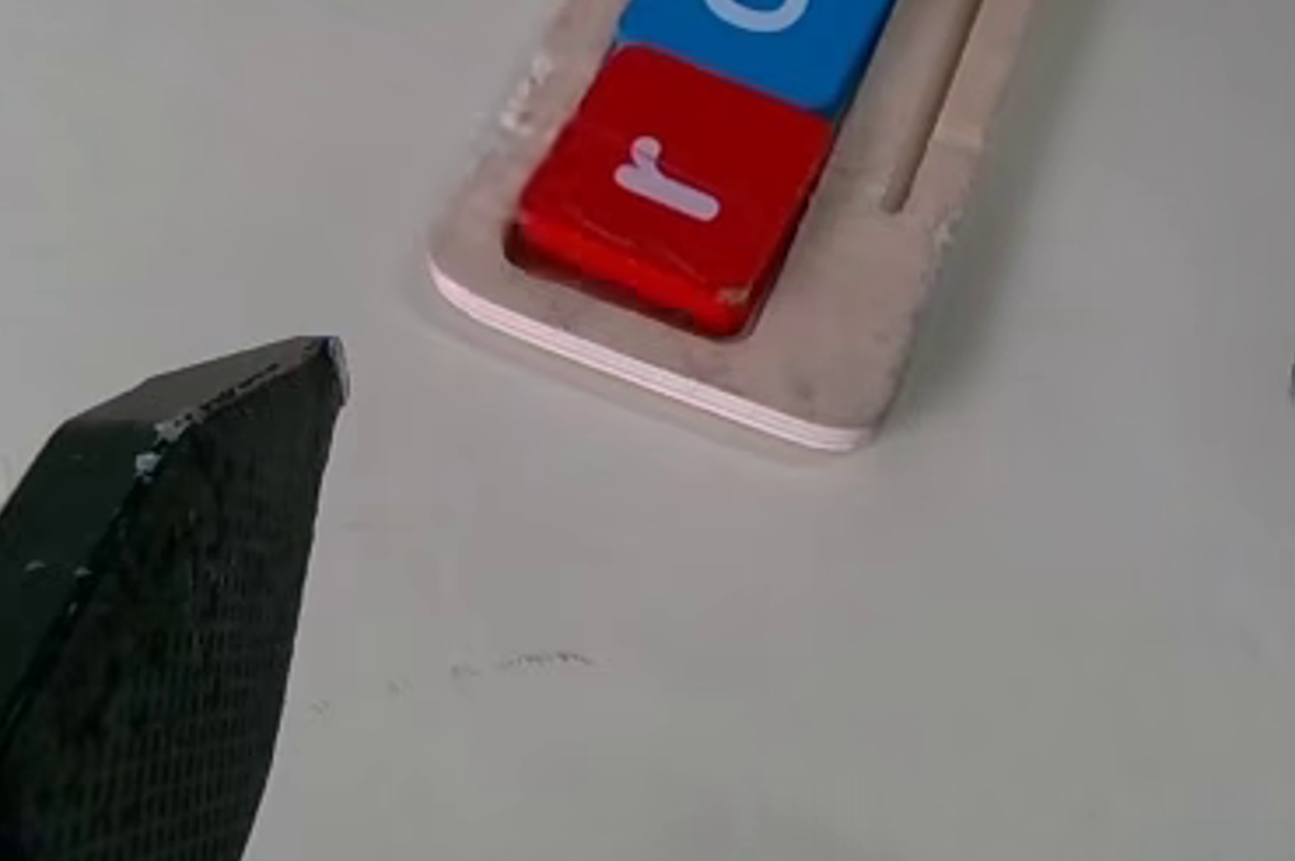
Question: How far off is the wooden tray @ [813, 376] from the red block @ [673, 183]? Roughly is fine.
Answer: around 1 in

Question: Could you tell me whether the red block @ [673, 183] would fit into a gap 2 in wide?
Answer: yes

